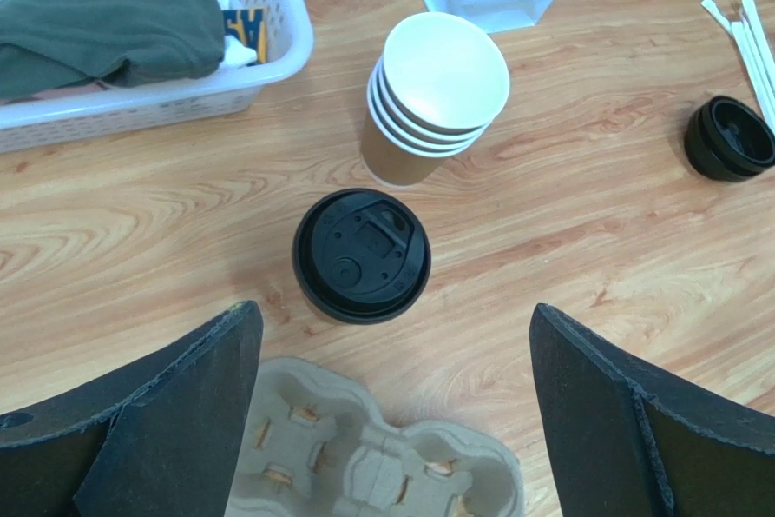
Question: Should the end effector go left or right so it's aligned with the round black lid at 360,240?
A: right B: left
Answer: B

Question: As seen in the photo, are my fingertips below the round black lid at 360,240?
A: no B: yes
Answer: B

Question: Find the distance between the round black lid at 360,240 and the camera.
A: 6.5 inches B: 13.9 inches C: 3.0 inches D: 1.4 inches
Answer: B

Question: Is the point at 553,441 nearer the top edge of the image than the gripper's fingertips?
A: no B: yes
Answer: A

